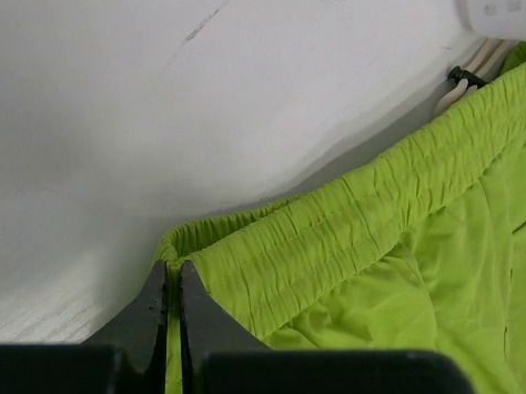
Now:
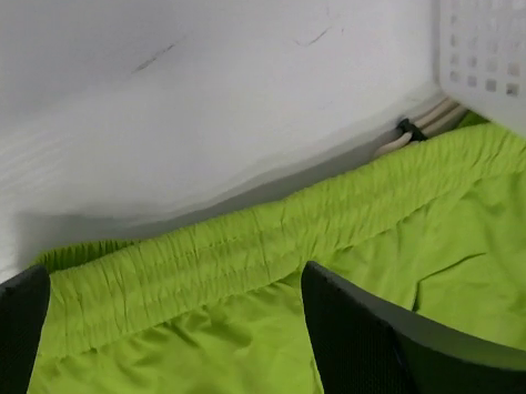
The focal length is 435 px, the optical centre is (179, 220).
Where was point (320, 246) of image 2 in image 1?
[414, 212]
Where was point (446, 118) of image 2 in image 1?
[493, 62]
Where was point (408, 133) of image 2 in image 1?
[464, 80]
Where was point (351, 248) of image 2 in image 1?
[444, 208]
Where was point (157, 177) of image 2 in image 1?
[235, 158]
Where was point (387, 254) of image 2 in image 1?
[480, 210]
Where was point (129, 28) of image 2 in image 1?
out of view
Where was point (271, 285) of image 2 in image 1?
[382, 260]
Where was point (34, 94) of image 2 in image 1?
[96, 75]
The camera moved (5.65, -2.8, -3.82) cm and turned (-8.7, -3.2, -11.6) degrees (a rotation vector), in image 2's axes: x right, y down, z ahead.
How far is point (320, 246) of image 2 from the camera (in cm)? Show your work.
Match in image 1: (414, 212)
Lens distortion: small
With the camera's turn undone = (414, 212) rotated by (8.7, 3.2, 11.6) degrees = (451, 197)
Shift in x = 451 − 320 = 131 px
Pixels from centre = 451 − 179 = 272 px
Depth = (focal length × move right − pixels from centre × move ahead) ÷ shift = (435 × 5.65 − 272 × (-3.82)) ÷ 131 = (2457.75 − (-1039.04)) ÷ 131 = 3496.79 ÷ 131 = 26.7 cm
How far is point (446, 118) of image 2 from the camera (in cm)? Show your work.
Match in image 1: (493, 62)
Lens distortion: small
With the camera's turn undone = (493, 62) rotated by (8.7, 3.2, 11.6) degrees = (588, 52)
Shift in x = 588 − 446 = 142 px
Pixels from centre = 588 − 179 = 409 px
Depth = (focal length × move right − pixels from centre × move ahead) ÷ shift = (435 × 5.65 − 409 × (-3.82)) ÷ 142 = (2457.75 − (-1562.38)) ÷ 142 = 4020.13 ÷ 142 = 28.3 cm
